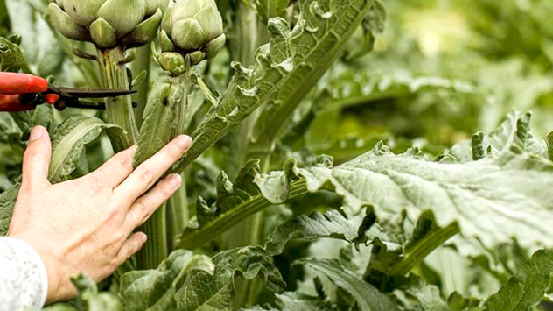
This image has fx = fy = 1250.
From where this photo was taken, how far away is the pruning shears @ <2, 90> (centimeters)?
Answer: 101.4 centimeters
